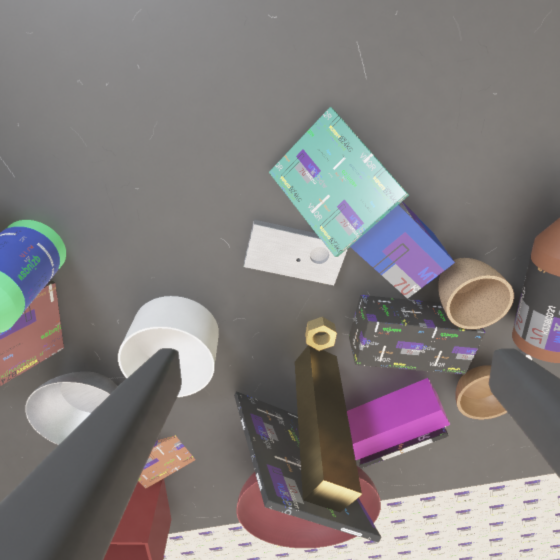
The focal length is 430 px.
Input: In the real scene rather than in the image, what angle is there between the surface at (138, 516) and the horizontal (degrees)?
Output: 90
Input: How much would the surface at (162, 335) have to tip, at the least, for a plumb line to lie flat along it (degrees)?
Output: 90
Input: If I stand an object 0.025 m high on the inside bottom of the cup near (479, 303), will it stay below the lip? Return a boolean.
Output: True
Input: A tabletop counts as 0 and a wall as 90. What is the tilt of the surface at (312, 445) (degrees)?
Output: 90
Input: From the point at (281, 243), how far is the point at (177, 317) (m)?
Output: 0.133
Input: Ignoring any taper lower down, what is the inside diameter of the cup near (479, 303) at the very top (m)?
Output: 0.058
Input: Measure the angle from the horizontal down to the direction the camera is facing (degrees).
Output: 58
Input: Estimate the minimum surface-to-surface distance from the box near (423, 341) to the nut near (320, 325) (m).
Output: 0.020
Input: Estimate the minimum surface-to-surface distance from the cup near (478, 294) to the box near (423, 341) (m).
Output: 0.006
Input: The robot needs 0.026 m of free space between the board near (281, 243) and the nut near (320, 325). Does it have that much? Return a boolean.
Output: True
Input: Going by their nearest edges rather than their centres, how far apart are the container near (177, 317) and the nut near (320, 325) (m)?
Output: 0.102
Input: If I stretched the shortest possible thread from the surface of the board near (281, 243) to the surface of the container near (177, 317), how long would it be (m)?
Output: 0.075
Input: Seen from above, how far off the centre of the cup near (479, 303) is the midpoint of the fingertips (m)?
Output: 0.249
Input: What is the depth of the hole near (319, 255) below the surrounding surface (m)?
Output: 0.006
